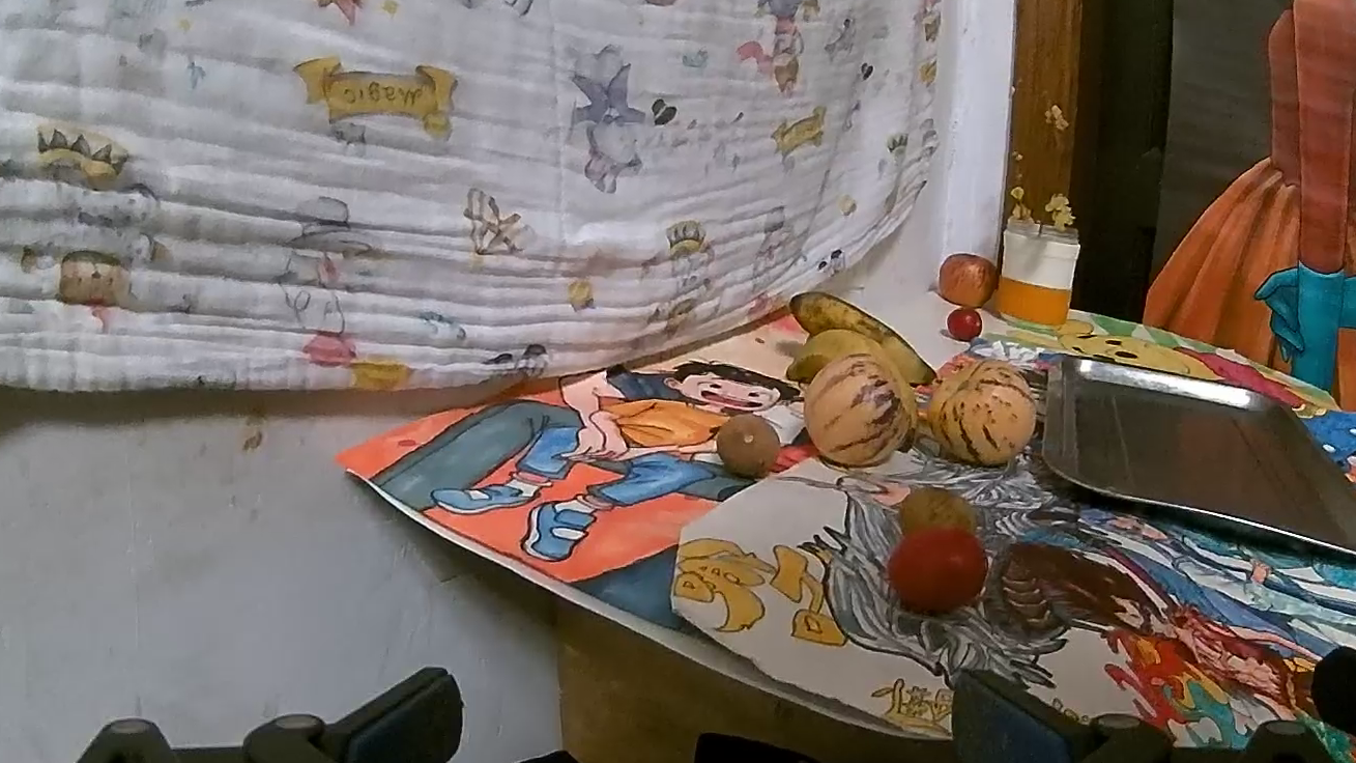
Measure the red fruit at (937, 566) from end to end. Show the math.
True span ≈ 2.7 cm
Endpoints: (937, 528), (937, 613)
Span in the image = 613 − 528 = 85 px
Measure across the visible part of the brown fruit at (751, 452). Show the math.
True span ≈ 2.9 cm
Endpoints: (733, 417), (763, 475)
Span in the image = √((763 − 733)² + (475 − 417)²) = 65 px
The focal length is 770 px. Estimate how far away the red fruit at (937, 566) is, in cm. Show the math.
Distance from the camera = focal length × true span ÷ span in the image = 770 × 2.7 ÷ 85 = 24.5 cm
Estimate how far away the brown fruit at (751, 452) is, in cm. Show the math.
Distance from the camera = focal length × true span ÷ span in the image = 770 × 2.9 ÷ 65 = 34.4 cm
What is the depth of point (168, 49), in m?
0.185
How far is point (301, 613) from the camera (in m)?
0.317
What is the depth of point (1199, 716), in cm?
18.8
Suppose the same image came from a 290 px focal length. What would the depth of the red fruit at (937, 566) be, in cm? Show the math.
Distance from the camera = focal length × true span ÷ span in the image = 290 × 2.7 ÷ 85 = 9.2 cm
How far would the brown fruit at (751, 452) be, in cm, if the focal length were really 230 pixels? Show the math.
Distance from the camera = focal length × true span ÷ span in the image = 230 × 2.9 ÷ 65 = 10.3 cm
